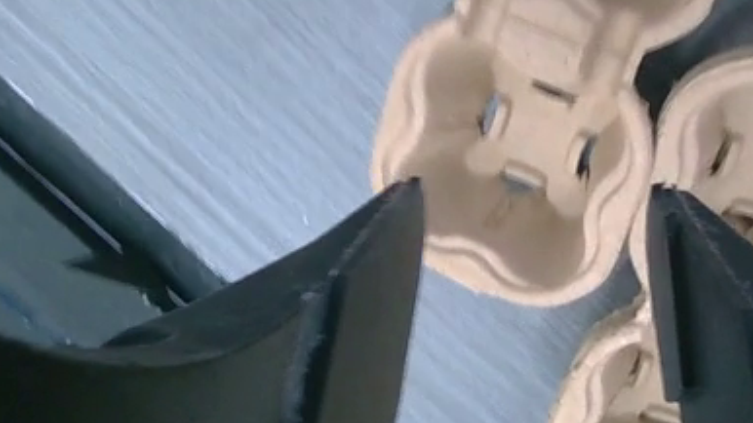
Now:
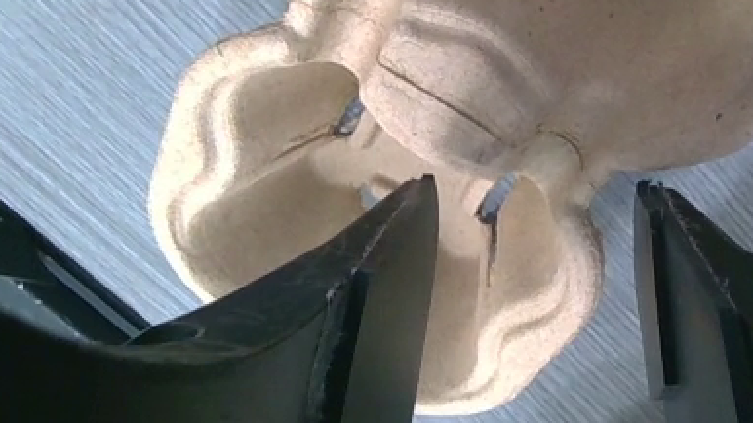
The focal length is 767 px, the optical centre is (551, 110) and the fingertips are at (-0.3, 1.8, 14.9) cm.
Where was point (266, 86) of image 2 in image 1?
[442, 62]
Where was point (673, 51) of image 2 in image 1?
out of view
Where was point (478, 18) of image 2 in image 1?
out of view
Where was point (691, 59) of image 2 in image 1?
out of view
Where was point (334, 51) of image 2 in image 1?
[480, 29]
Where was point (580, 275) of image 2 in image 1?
[637, 134]
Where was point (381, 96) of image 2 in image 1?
[508, 36]
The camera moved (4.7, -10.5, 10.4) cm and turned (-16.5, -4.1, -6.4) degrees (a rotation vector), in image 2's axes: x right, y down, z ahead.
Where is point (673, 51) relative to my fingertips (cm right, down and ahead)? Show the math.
Same point in image 1: out of view, so can't triangulate
Depth ≈ 14.6 cm
Right of the camera = (x - centre x) · depth / focal length = (673 - 551) · 14.6 / 767 = 2.3 cm
Down from the camera = (y - centre y) · depth / focal length = (51 - 110) · 14.6 / 767 = -1.1 cm
Offset = (right, down, depth) - fingertips = (2.3, -1.1, 14.6) - (-0.3, 1.8, 14.9) = (2.6, -2.9, -0.3) cm
Between the fingers? no
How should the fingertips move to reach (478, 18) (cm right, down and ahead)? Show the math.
Same point in image 1: out of view, so can't triangulate
Depth ≈ 14.0 cm
Right of the camera = (x - centre x) · depth / focal length = (478 - 551) · 14.0 / 767 = -1.3 cm
Down from the camera = (y - centre y) · depth / focal length = (18 - 110) · 14.0 / 767 = -1.7 cm
Offset = (right, down, depth) - fingertips = (-1.3, -1.7, 14.0) - (-0.3, 1.8, 14.9) = (-1.0, -3.5, -0.9) cm
Between the fingers? no
